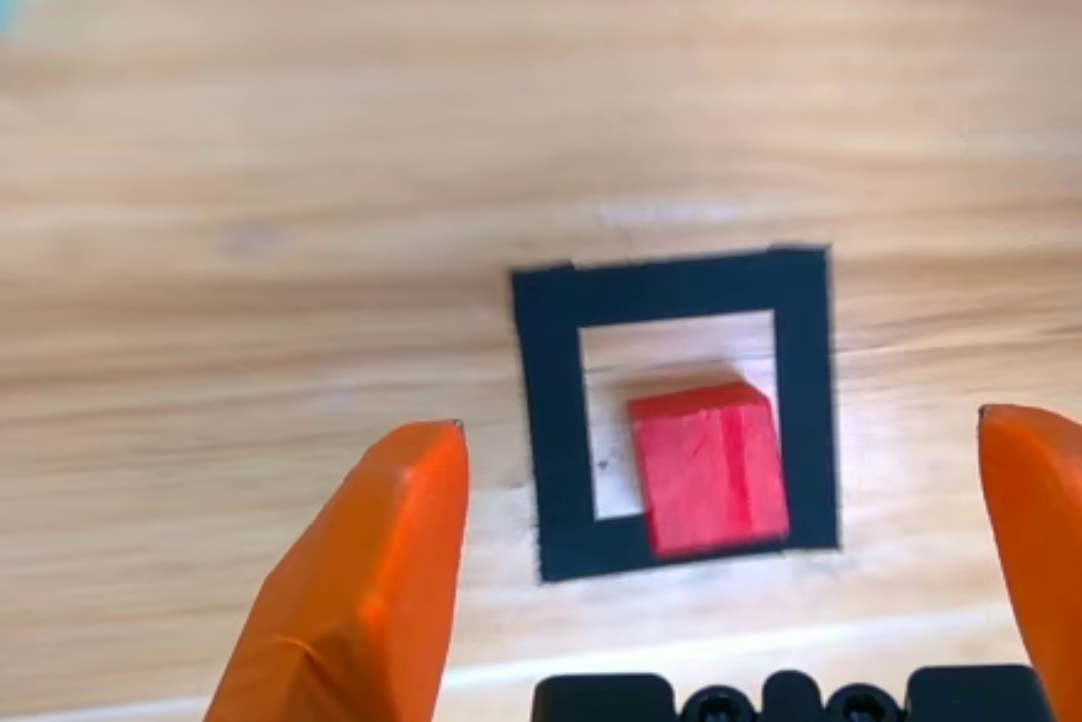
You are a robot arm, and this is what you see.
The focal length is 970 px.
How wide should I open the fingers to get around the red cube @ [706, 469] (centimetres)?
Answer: 4
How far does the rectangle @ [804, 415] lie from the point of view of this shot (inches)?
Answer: 13
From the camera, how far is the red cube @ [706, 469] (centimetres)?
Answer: 28
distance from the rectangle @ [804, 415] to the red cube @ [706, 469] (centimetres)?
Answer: 5
